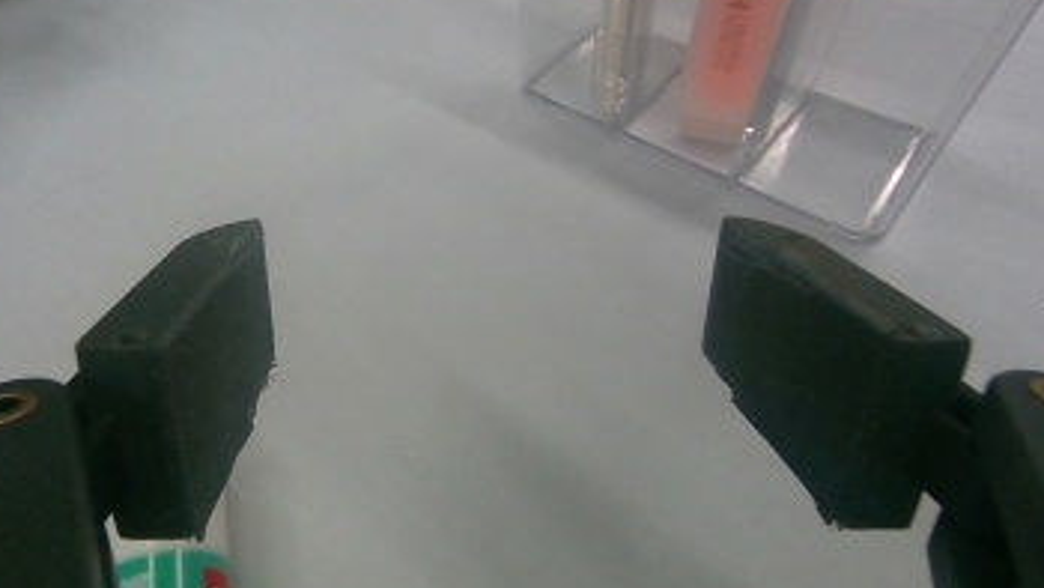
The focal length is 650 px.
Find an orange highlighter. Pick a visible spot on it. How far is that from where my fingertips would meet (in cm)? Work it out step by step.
Where the fingertips would meet: pixel (494, 303), depth ≈ 11.2 cm
Orange highlighter: pixel (741, 7), depth ≈ 17.2 cm
Ahead = object depth − fingertip depth = 17.2 − 11.2 = 6.0 cm
Right of the fingertips ≈ 7.1 cm
Down from the fingertips ≈ -7.5 cm
Straight-line distance = √(ahead² + right² + down²) = √(6.0² + 7.1² + (-7.5)²) = 11.9 cm
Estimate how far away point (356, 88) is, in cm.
25.0
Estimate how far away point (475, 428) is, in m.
0.159
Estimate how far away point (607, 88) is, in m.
0.208
